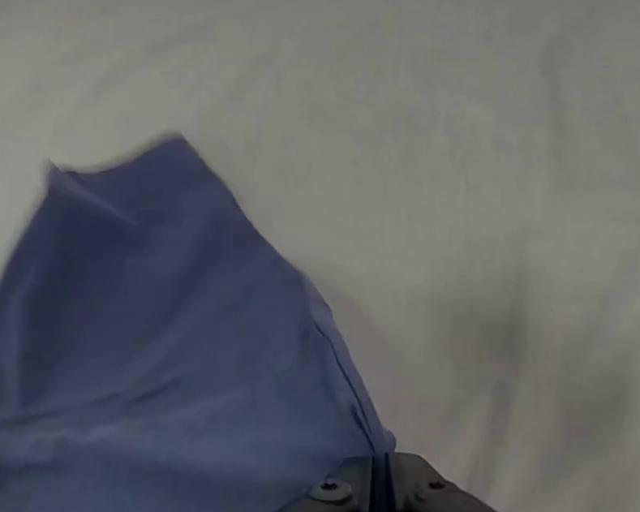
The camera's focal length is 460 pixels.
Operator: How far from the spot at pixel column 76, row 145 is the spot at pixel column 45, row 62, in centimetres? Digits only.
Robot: 25.3
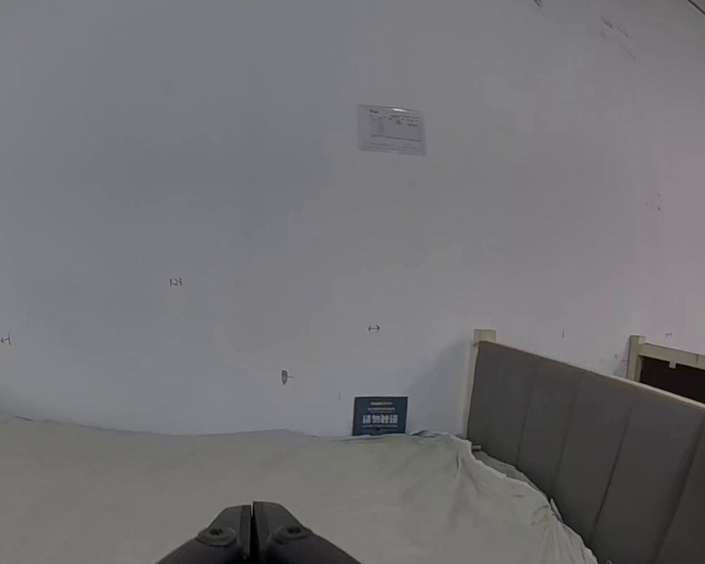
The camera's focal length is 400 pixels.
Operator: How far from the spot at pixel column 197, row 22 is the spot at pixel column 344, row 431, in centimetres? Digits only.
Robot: 146.6
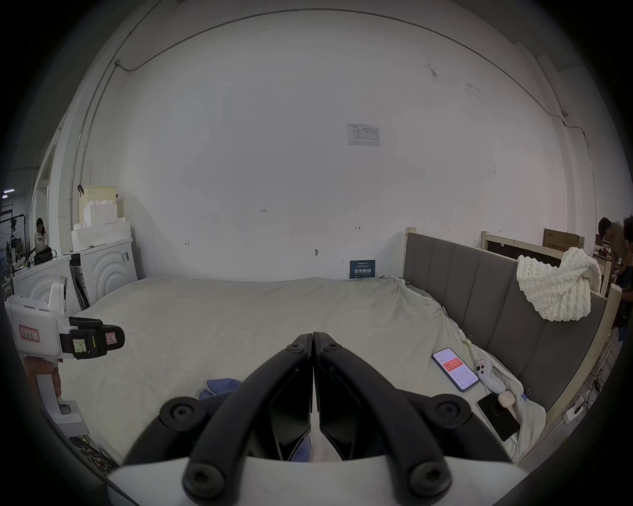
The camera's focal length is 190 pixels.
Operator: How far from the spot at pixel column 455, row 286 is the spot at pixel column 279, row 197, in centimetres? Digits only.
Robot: 107.5
